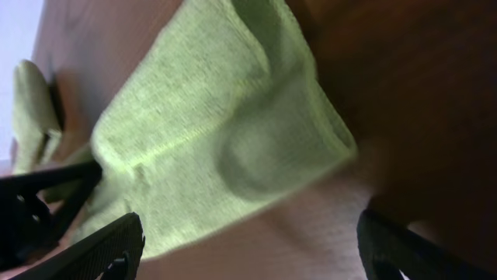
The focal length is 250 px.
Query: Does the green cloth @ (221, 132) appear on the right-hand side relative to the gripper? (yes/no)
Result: No
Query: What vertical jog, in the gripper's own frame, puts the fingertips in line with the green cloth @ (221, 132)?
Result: Up: 2.0 centimetres
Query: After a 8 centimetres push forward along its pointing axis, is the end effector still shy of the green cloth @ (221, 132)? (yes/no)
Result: No
